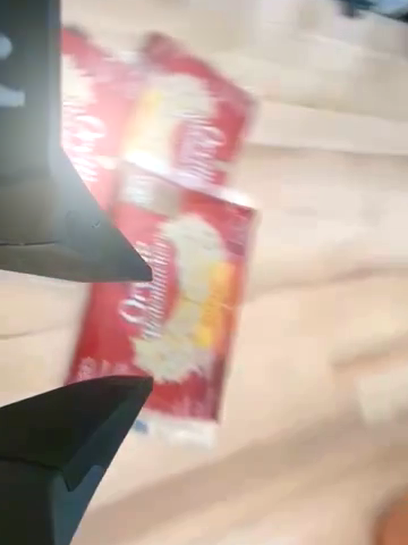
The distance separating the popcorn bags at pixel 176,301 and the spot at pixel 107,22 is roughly 22.7 cm.
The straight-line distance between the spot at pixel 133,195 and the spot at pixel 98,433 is 20.1 cm.
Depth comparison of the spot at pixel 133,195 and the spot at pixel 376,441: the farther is the spot at pixel 376,441.
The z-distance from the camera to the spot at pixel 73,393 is 8.8 cm.
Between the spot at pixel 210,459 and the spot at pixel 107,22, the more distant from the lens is the spot at pixel 107,22.
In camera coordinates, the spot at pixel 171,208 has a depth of 26.0 cm.
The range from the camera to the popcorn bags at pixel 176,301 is 24.8 cm.
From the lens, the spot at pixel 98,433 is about 6.8 cm away.
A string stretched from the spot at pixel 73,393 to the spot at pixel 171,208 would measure 18.8 cm.
